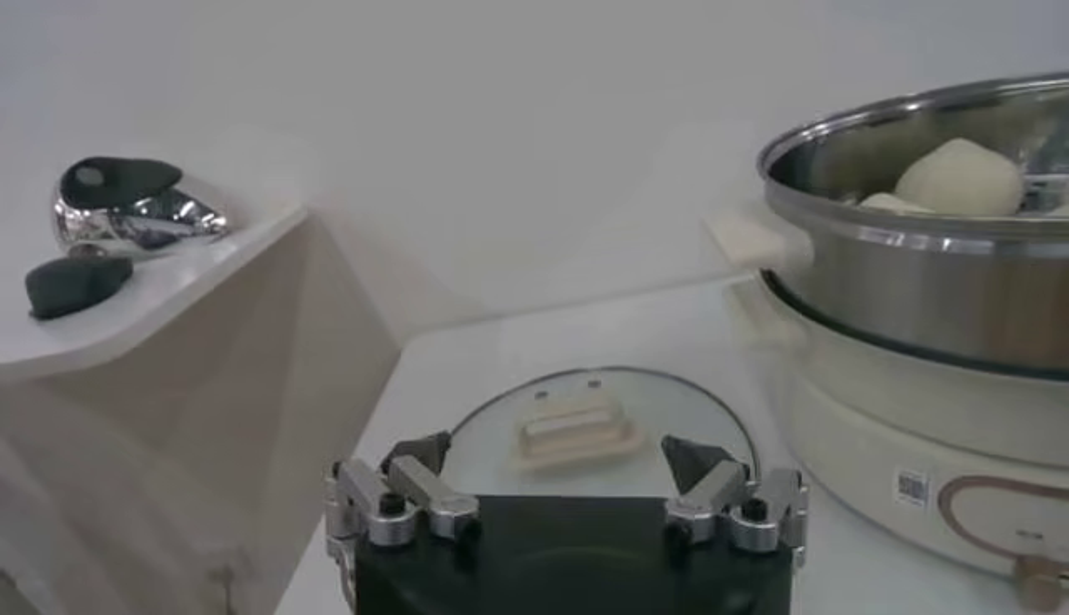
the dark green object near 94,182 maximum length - 5.0 inches
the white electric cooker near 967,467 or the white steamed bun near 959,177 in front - the white electric cooker
